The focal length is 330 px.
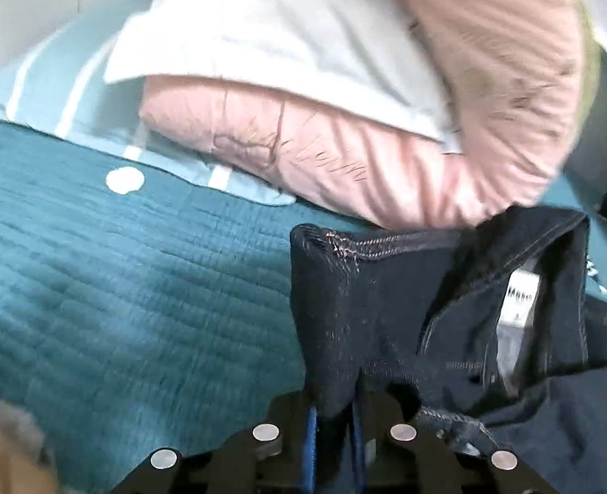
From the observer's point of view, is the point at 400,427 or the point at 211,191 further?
the point at 211,191

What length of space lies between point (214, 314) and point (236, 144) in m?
0.157

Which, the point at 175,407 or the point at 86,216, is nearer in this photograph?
the point at 175,407

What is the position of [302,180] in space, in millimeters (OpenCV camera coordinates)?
(-2, -66, 321)

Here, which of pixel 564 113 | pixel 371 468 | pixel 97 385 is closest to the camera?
pixel 371 468

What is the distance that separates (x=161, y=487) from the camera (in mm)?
52

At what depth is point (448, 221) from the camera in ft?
1.055

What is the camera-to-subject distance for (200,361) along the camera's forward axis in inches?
9.13

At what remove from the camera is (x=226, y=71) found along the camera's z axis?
0.246 m

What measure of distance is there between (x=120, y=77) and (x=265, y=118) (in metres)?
0.135

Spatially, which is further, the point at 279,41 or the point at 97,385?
the point at 279,41

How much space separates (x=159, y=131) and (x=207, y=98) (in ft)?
0.244

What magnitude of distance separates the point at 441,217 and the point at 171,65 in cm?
29.4

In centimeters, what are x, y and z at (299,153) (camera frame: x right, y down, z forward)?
(-0.4, -8.7, 29.9)

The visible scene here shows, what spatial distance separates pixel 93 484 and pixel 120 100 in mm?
365

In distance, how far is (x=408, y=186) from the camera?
1.015ft

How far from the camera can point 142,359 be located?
21.8cm

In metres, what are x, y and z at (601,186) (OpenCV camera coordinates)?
(1.057, -0.264, 0.814)

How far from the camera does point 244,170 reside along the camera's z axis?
1.122ft

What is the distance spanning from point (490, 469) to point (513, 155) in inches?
12.26

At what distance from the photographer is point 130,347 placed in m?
0.220

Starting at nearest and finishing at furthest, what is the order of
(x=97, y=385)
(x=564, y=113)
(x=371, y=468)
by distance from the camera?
(x=371, y=468), (x=97, y=385), (x=564, y=113)

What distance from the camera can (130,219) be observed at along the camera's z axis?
280mm
